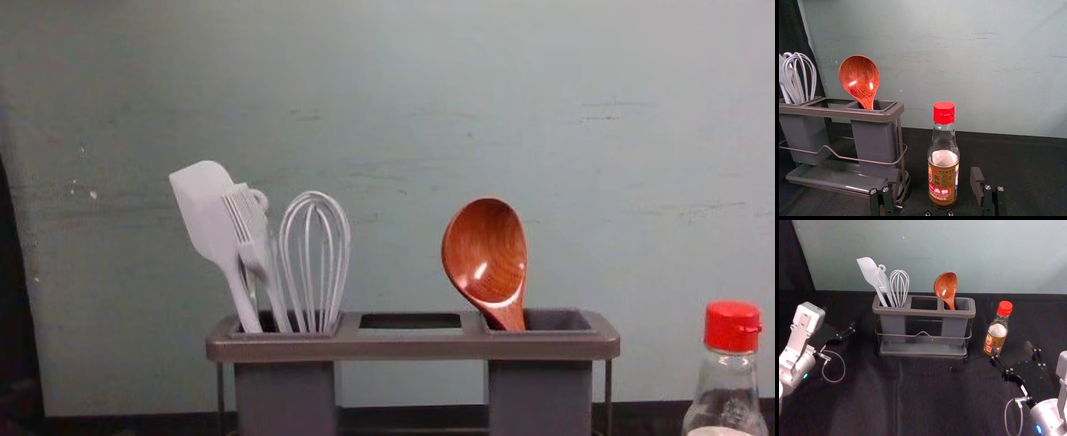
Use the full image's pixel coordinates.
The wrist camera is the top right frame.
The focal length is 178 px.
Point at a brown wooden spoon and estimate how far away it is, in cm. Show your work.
Location: (859, 79)
Edges: (853, 97), (864, 56)
Span in the image = √((864 - 853)² + (97 - 56)²) = 42 px
True span ≈ 6.7 cm
Depth = focal length × true span / span in the image = 178 × 6.7 / 42 = 28.4 cm
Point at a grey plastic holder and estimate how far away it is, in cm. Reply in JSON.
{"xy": [867, 115], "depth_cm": 24.2}
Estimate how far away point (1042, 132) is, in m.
0.794
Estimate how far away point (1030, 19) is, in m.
0.654
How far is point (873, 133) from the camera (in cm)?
26.0
